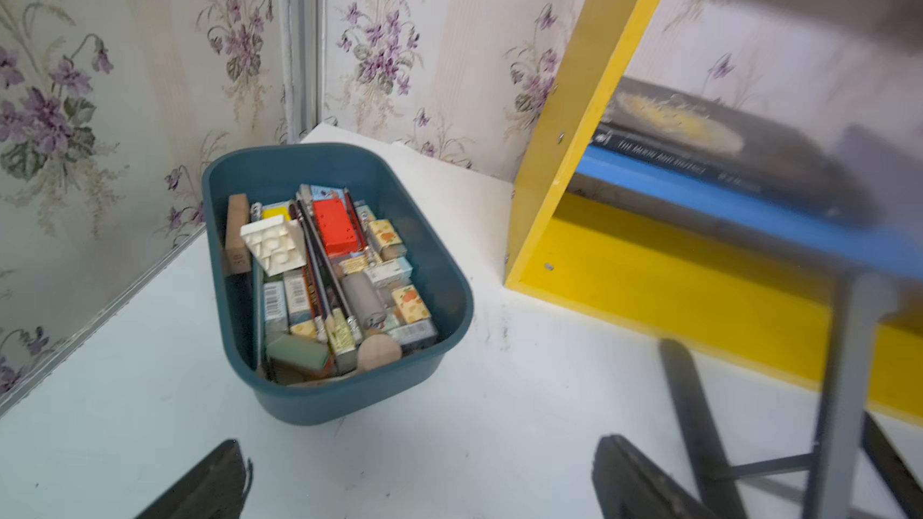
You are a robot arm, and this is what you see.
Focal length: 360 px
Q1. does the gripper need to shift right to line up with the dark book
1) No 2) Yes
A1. 2

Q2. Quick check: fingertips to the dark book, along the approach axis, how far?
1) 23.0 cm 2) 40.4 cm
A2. 1

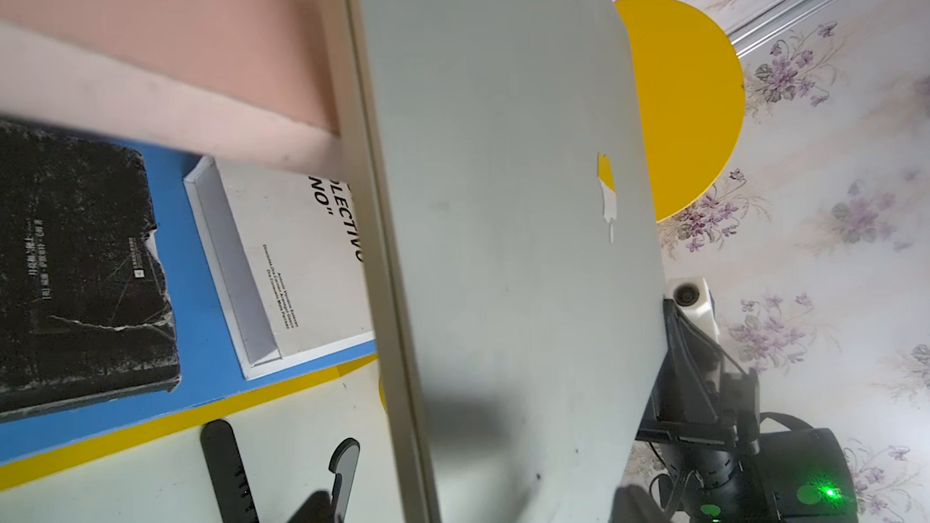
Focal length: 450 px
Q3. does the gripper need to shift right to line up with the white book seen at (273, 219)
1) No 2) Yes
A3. 1

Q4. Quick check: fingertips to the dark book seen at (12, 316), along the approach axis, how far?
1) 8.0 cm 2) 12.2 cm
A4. 2

